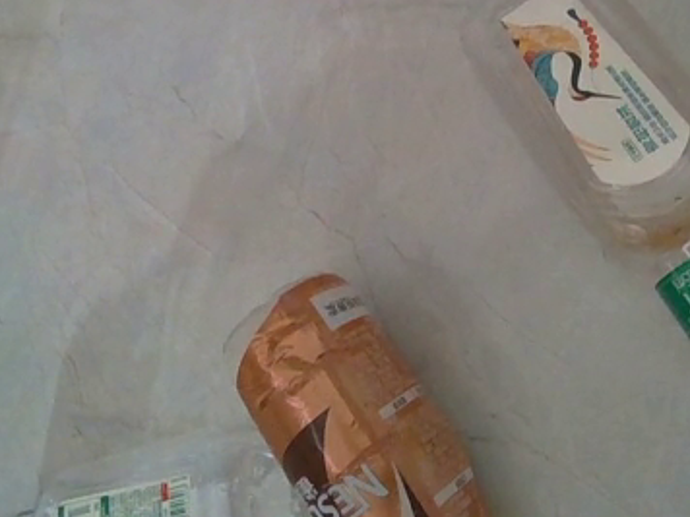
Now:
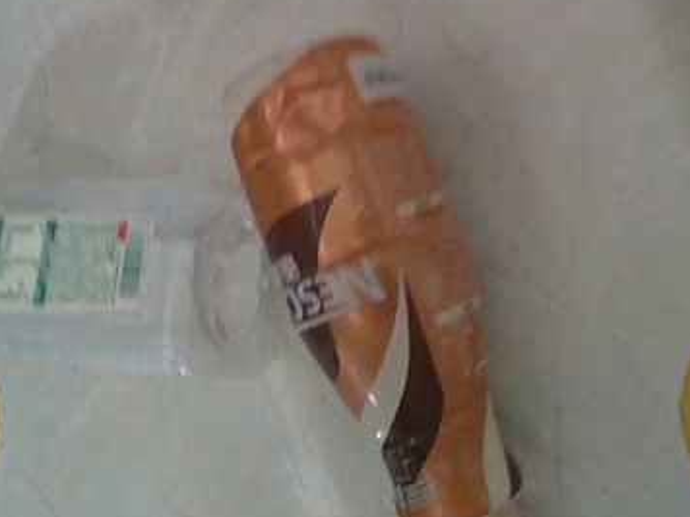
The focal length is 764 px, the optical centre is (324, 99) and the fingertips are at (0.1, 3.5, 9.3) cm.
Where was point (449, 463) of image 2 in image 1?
out of view
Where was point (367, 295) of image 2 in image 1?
[373, 494]
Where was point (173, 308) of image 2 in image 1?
out of view
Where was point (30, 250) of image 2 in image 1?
out of view
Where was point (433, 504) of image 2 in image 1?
out of view
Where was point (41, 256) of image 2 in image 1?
out of view
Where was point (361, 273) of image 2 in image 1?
[363, 477]
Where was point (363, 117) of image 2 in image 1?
[334, 343]
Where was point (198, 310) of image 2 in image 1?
out of view
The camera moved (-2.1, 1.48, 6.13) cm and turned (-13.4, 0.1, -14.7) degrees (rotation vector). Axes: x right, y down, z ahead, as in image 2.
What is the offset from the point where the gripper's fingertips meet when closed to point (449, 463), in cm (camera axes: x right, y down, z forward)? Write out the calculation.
Same point in image 1: out of view, so can't triangulate
Depth ≈ 20.0 cm
Right of the camera = (x - centre x) × depth / focal length = (449 - 324) × 20.0 / 764 = 3.3 cm
Down from the camera = (y - centre y) × depth / focal length = (463 - 99) × 20.0 / 764 = 9.5 cm
Offset = (right, down, depth) - fingertips = (3.3, 9.5, 20.0) - (0.1, 3.5, 9.3) = (3.2, 6.0, 10.7) cm
Between the fingers? no
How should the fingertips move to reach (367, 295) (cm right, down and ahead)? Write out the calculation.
Same point in image 1: (373, 494)
Lens distortion: small
With the camera's turn undone = (373, 494) rotated by (13.4, -0.1, 14.7) degrees = (296, 290)
Disparity in x = 296 - 367 = -71 px
Pixels from centre = 296 - 324 = -28 px
Depth = (focal length × move right - pixels from centre × move ahead) / disparity = (764 × (-2.1) - (-28) × 6.13) / (-71) = (-1604.4 - (-171.64)) / (-71) = -1432.76 / (-71) = 20.2 cm
Right of the camera = (x - centre x) × depth / focal length = (367 - 324) × 20.2 / 764 = 1.1 cm
Down from the camera = (y - centre y) × depth / focal length = (295 - 99) × 20.2 / 764 = 5.2 cm
Offset = (right, down, depth) - fingertips = (1.1, 5.2, 20.2) - (0.1, 3.5, 9.3) = (1.0, 1.7, 10.9) cm
Between the fingers? no
